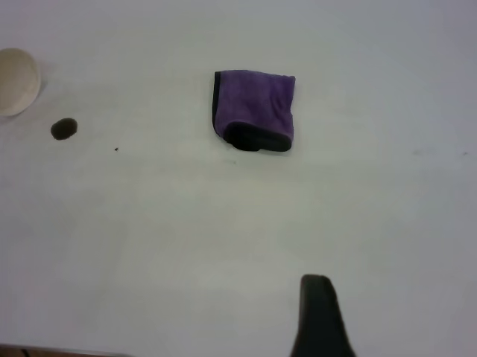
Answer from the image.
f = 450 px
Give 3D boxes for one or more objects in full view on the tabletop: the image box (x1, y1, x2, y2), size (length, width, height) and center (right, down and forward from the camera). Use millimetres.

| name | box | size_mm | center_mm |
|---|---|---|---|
| purple cloth | [212, 71, 295, 151] | [124, 106, 35] | [18, -92, 584] |

